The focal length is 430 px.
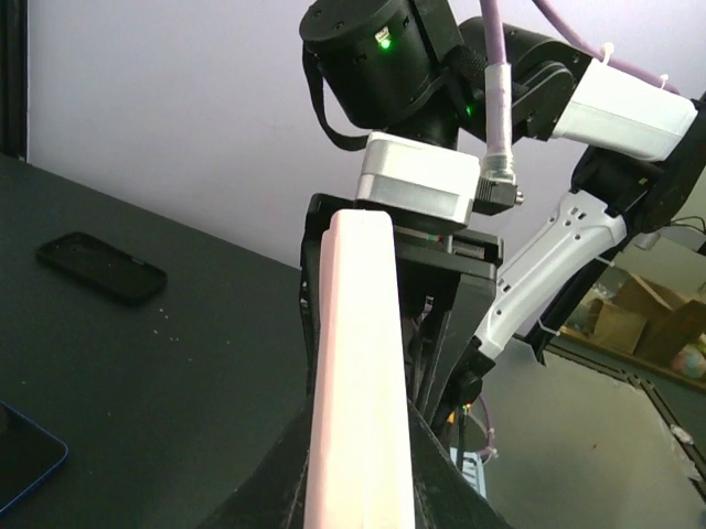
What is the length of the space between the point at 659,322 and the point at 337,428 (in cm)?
350.9

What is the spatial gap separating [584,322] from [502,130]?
3.218 meters

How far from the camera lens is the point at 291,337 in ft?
1.974

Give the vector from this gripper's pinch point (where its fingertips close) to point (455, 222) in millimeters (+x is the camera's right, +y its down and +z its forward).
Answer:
(36, -50, 64)

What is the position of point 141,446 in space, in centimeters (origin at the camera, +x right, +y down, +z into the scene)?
(-19.6, 16.5, 39.6)

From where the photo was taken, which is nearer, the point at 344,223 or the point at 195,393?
the point at 344,223

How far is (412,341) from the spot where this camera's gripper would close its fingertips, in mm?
140

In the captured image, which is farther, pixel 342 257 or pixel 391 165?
pixel 391 165

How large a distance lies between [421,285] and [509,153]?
8.5 cm

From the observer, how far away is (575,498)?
0.544 m

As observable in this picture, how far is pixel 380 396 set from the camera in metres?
0.069

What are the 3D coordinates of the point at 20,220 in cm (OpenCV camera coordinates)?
(-45.9, -6.4, 59.0)

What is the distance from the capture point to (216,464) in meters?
0.409

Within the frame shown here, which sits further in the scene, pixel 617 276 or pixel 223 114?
pixel 617 276

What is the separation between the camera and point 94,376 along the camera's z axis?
0.437 m

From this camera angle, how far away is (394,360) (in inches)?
2.97

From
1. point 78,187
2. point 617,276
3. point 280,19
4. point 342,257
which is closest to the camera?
point 342,257

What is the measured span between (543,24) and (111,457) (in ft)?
2.398

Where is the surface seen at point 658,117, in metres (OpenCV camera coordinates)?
(0.248, -0.123, 0.349)

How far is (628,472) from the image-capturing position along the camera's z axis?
2.055 ft

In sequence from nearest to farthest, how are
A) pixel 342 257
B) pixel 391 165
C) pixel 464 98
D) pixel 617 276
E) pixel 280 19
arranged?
pixel 342 257, pixel 391 165, pixel 464 98, pixel 280 19, pixel 617 276

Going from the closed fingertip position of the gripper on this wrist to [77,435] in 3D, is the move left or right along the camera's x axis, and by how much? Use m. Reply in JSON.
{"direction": "left", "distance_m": 0.246}

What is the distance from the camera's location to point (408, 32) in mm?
215

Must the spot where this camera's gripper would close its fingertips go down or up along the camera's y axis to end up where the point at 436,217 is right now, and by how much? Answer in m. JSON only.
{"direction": "up", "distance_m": 0.051}

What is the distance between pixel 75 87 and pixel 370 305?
2.800 feet

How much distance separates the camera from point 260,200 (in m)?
0.777

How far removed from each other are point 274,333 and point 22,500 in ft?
1.035
